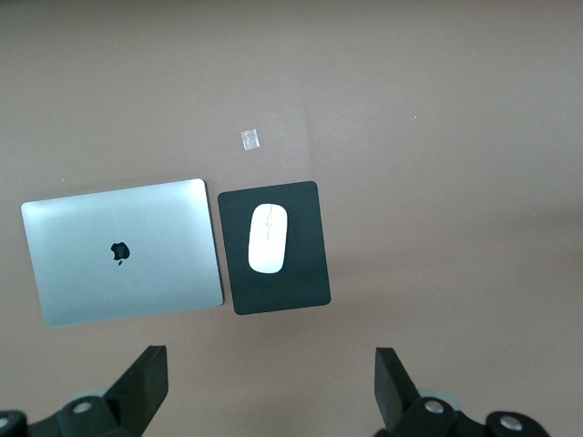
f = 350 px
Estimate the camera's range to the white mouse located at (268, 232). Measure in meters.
0.567
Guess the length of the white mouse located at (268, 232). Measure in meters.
0.110
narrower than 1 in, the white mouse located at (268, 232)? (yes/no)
no
